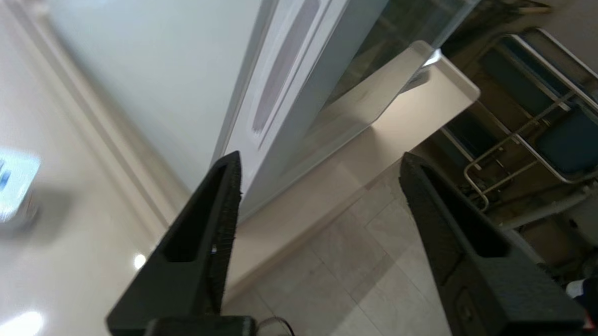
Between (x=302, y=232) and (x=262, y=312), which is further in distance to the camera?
(x=262, y=312)

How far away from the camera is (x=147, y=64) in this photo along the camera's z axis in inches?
12.52

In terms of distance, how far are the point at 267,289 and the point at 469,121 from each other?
1.375 m

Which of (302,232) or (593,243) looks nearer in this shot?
(302,232)

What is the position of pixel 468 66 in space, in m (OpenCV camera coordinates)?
(0.860, -0.518, 1.692)

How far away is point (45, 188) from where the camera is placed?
0.352 m

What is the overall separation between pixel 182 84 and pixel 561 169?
1.740m

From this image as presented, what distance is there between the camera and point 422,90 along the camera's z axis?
0.820 metres

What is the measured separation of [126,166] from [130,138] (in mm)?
49

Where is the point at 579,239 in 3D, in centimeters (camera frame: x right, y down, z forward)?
(132.3, 33.8, 155.0)

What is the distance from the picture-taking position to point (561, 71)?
142.2cm

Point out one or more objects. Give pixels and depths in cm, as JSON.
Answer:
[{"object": "cup", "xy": [3, 187], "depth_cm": 28.3}]

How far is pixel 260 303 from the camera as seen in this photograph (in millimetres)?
1231

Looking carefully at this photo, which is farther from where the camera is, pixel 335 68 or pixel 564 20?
pixel 564 20

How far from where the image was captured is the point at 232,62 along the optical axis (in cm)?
23.7

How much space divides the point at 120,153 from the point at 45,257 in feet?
0.433

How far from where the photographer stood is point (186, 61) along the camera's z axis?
0.898 feet

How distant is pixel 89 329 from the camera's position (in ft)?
0.969
